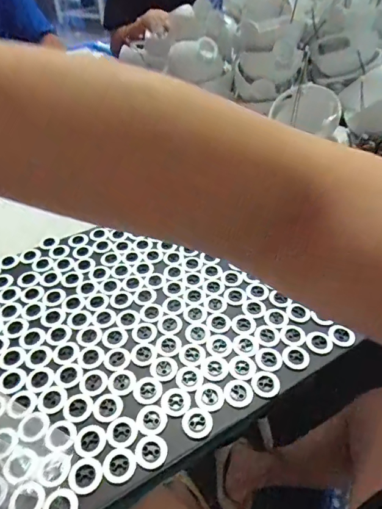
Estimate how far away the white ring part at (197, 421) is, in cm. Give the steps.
Edge pixels: (197, 407), (197, 440)
Actual size ≈ 3.1 cm
Size in the image = 440 − 407 = 33 px
Focal length ≈ 390 px
Depth = focal length × actual size ÷ size in the image = 390 × 3.1 ÷ 33 = 36.6 cm
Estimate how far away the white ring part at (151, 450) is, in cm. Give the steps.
Edge pixels: (151, 435), (151, 470)
Actual size ≈ 3.1 cm
Size in the image = 470 − 435 = 35 px
Depth = focal length × actual size ÷ size in the image = 390 × 3.1 ÷ 35 = 34.5 cm
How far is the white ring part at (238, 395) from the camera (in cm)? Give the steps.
Edge pixels: (223, 394), (253, 394)
Actual size ≈ 3.0 cm
Size in the image = 253 − 223 = 30 px
Depth = focal length × actual size ÷ size in the image = 390 × 3.0 ÷ 30 = 39.0 cm
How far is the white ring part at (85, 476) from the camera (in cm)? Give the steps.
Edge pixels: (85, 458), (85, 495)
Actual size ≈ 3.1 cm
Size in the image = 495 − 458 = 37 px
Depth = focal length × actual size ÷ size in the image = 390 × 3.1 ÷ 37 = 32.7 cm
